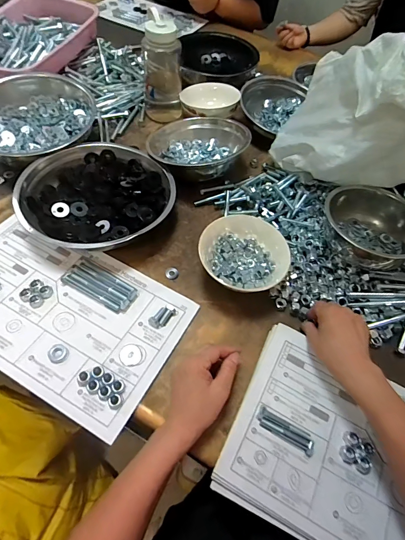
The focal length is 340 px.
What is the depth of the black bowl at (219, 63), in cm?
95.4
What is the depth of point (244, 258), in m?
0.534
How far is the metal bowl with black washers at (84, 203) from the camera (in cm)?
61.1
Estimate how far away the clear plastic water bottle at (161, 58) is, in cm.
77.7
